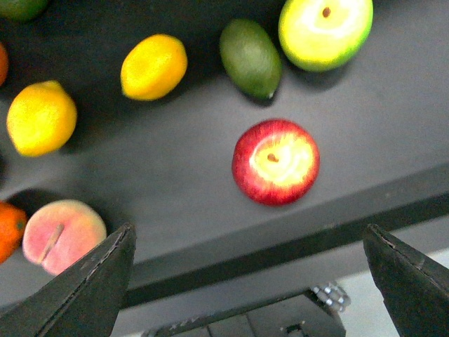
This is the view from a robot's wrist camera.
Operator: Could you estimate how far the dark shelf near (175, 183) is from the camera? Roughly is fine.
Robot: Close to 34 centimetres.
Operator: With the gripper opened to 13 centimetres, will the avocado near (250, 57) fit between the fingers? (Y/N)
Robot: Y
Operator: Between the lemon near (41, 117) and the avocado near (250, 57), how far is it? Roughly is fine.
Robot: About 24 centimetres, straight-line.
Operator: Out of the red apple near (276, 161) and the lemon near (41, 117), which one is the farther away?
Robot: The lemon is further.
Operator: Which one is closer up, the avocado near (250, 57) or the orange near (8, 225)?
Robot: The avocado, it seems.
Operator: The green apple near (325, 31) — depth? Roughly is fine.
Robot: Approximately 25 centimetres.
